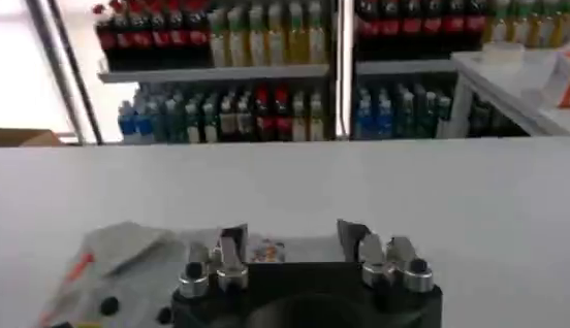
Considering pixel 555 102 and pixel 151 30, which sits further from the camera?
pixel 151 30

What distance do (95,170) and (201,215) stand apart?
0.224m

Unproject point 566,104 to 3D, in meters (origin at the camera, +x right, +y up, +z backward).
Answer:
(0.543, 0.114, -0.648)

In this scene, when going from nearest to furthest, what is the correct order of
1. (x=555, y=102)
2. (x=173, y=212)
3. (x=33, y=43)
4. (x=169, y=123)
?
(x=173, y=212) < (x=555, y=102) < (x=169, y=123) < (x=33, y=43)

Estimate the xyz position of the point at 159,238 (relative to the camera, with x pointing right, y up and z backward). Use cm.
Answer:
(-12.8, -7.6, -34.8)

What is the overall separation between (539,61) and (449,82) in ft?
1.569

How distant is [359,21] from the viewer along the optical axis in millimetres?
1172

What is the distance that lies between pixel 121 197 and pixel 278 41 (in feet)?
3.020

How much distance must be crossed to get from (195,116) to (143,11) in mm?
422

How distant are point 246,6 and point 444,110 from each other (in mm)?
847

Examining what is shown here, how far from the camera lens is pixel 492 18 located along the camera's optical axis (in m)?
1.139

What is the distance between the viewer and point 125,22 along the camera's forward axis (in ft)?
4.078

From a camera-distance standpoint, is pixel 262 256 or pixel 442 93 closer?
pixel 262 256

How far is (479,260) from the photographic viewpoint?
1.098 feet

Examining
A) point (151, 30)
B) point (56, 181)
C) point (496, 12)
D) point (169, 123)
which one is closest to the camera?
point (56, 181)

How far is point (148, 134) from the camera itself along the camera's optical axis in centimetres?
143.7

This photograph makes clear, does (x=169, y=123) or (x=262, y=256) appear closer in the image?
(x=262, y=256)

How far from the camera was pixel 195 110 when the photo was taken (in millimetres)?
1384

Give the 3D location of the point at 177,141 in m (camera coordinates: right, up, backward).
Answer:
(-0.456, 0.093, -1.443)

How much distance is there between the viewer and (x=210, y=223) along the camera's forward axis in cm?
40.6

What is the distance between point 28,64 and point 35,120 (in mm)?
378

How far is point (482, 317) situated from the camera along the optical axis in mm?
282

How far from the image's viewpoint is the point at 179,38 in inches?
48.85
